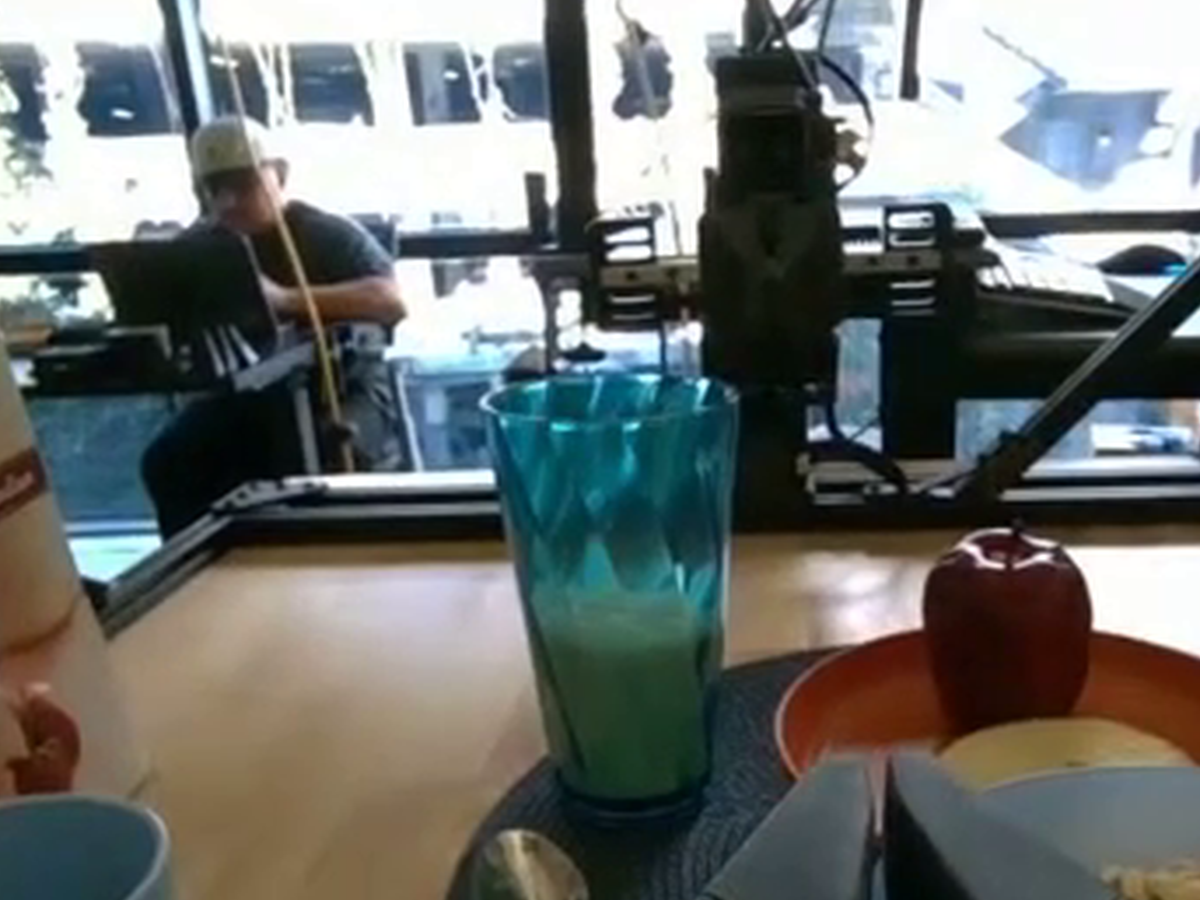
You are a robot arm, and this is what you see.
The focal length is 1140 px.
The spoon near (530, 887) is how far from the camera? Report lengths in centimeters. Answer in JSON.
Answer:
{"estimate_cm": 37.2}
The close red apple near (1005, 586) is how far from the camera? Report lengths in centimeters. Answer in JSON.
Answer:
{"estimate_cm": 43.7}
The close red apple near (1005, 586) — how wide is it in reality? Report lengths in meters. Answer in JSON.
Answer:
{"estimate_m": 0.066}
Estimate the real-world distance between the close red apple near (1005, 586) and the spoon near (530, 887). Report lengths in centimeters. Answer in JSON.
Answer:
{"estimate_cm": 20.8}
